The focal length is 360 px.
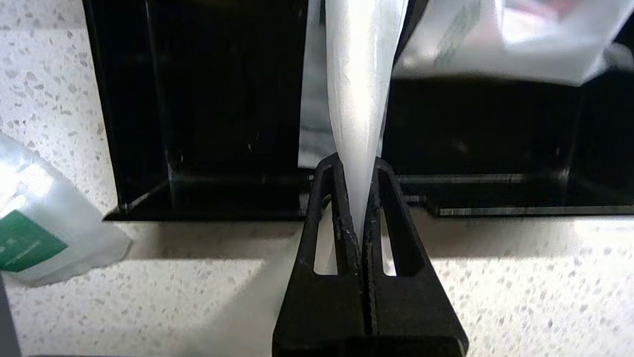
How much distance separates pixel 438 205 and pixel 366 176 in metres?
0.039

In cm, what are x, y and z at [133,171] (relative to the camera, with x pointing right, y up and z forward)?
(-7.6, 0.3, 14.8)

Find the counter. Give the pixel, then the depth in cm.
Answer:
(137, 299), 20.6 cm

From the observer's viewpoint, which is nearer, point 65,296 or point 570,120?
point 570,120

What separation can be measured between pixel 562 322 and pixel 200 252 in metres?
0.210

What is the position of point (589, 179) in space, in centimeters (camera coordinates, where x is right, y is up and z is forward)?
(12.2, 0.0, 15.6)

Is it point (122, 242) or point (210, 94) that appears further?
point (122, 242)

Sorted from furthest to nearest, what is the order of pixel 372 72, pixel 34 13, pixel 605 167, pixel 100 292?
1. pixel 100 292
2. pixel 34 13
3. pixel 605 167
4. pixel 372 72

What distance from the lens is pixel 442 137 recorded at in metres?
0.166

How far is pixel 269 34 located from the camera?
15.8 cm

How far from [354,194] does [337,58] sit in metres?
0.046

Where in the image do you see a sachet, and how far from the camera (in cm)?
(23, 238), 16.6 cm

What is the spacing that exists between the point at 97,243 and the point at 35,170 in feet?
0.147

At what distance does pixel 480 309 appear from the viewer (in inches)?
7.81

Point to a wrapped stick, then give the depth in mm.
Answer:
[364,92], 118 mm

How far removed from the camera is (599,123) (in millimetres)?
149

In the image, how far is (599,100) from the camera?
0.148m

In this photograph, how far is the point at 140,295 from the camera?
0.205 metres

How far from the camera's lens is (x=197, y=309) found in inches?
8.10

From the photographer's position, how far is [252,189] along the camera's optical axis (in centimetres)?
16.6
